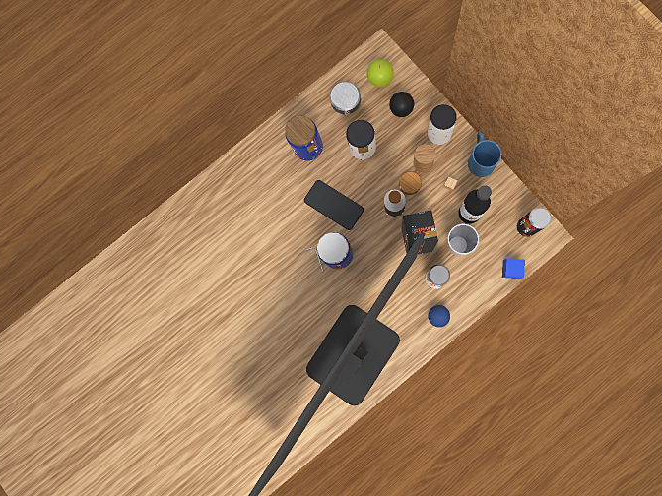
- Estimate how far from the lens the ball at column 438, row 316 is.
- 4.2 feet.
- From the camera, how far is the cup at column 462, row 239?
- 4.4 feet.
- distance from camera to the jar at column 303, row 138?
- 4.3 feet.
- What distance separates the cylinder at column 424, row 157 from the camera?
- 4.3 feet.
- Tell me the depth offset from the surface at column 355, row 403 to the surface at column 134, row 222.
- 3.7 feet.
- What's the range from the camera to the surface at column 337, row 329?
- 4.4 feet.
